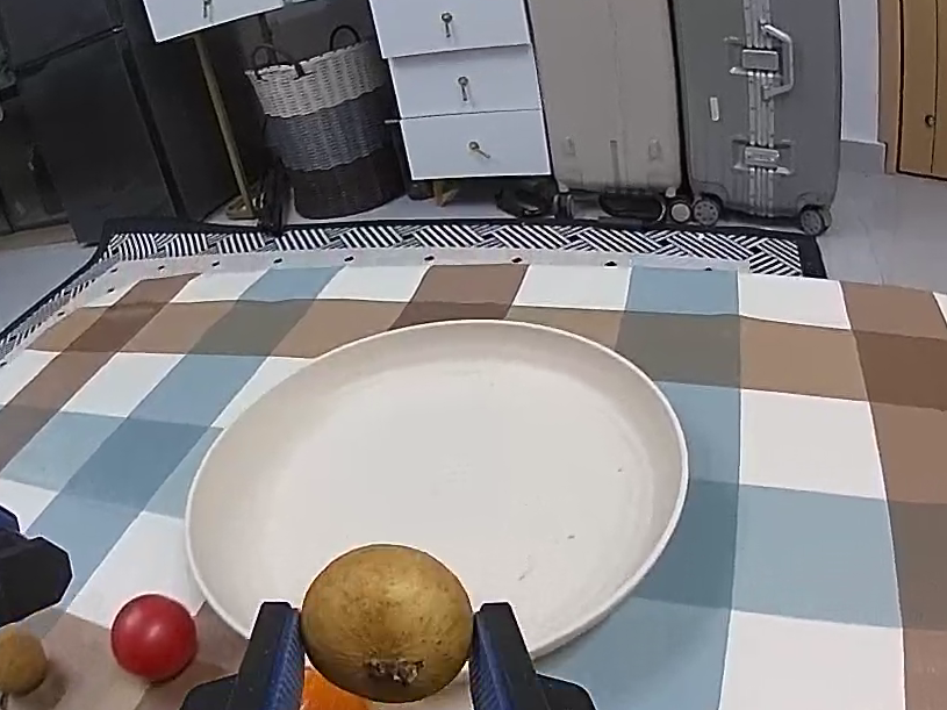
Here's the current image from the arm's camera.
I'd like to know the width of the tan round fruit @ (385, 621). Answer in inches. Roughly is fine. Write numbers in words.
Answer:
One inch.
